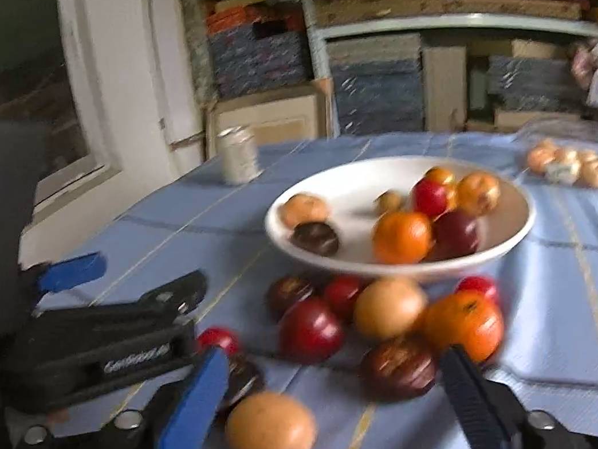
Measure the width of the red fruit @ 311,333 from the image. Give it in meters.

Roughly 0.042 meters.

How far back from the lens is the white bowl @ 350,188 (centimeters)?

Roughly 42.5 centimeters.

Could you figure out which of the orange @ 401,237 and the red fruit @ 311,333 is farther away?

The orange.

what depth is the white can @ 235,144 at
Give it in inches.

Roughly 20.8 inches.

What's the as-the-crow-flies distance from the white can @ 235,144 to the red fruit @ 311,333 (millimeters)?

Roughly 421 millimeters.

